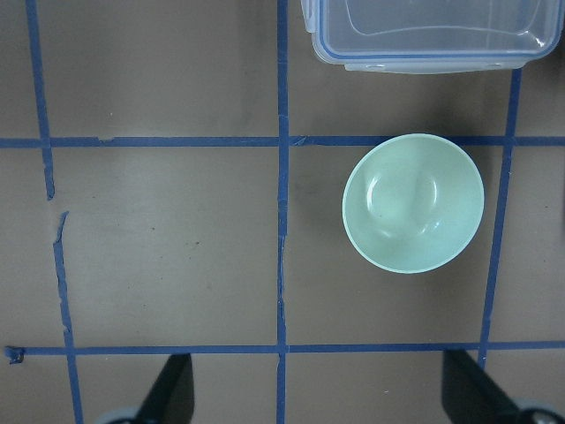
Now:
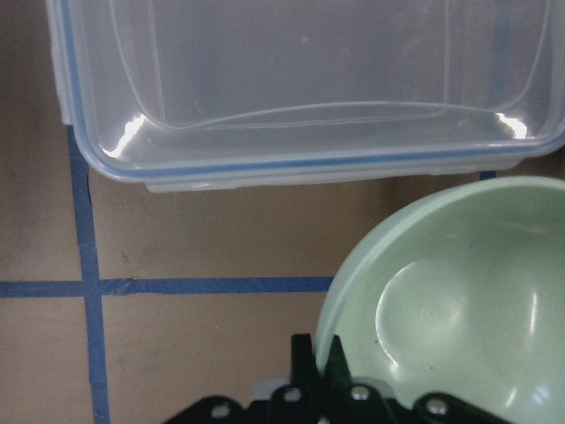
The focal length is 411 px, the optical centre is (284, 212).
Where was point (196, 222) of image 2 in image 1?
[344, 101]
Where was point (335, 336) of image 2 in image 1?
on the gripper
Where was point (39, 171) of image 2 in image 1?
[260, 71]
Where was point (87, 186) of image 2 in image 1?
[286, 80]
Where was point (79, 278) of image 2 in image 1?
[277, 135]
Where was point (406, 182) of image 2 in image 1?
[465, 77]
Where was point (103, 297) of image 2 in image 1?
[289, 147]
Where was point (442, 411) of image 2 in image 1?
on the gripper
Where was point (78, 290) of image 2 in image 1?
[276, 142]
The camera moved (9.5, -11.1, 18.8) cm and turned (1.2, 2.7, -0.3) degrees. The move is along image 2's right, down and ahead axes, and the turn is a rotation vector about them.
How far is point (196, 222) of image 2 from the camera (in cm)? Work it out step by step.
Match in image 1: (344, 101)
Lens distortion: small
Without the rotation = (344, 101) rotated by (-1.2, -2.7, 0.3) degrees = (325, 111)
Shift in x = 325 - 196 = 129 px
Pixels from centre = 325 - 284 = 41 px
Depth = (focal length * move right - pixels from centre * move ahead) / shift = (411 * 9.5 - 41 * 18.8) / 129 = (3904.5 - 770.8) / 129 = 3133.7 / 129 = 24.3 cm
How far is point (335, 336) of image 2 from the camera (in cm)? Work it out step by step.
Match in image 1: it moves with the camera, so can't triangulate
Estimated depth ~ 15.6 cm
